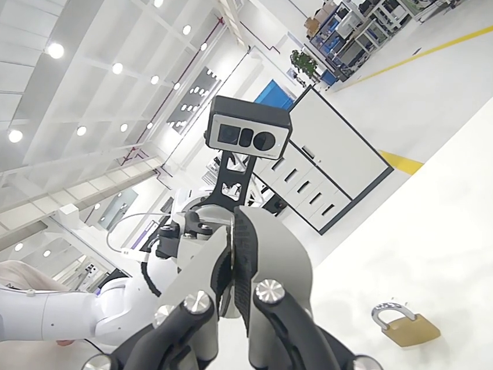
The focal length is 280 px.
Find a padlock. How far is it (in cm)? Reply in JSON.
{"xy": [406, 328], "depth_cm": 27.3}
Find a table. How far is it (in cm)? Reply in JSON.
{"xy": [488, 212], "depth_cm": 29.0}
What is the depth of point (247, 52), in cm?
567.2
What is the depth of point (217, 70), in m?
5.741
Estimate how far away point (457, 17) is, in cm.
273.9
